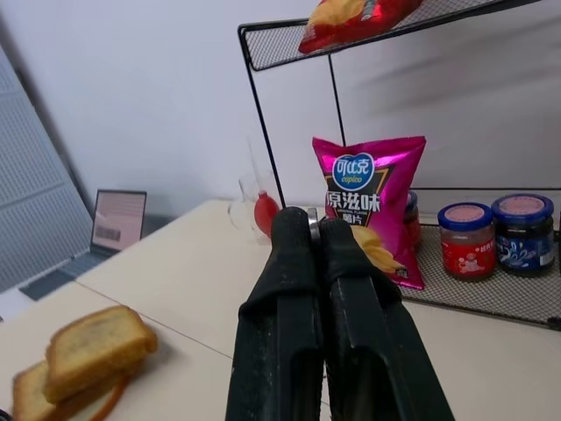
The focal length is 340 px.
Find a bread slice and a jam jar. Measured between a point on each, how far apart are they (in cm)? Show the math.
Bread slice: pixel (106, 341), depth ~ 42.3 cm
Jam jar: pixel (466, 223), depth ~ 40.4 cm
Gap in the image plane ~ 46.3 cm
Depth gap = 42.3 - 40.4 = 1.9 cm
Straight-line distance = sqrt(gap in the image plane**2 + depth gap**2) = sqrt(46.3**2 + 1.9**2) = 46.3 cm
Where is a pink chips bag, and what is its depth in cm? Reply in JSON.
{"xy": [369, 175], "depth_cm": 42.2}
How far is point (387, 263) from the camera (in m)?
0.440
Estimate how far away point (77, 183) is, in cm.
158.6
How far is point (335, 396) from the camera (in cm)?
6.4
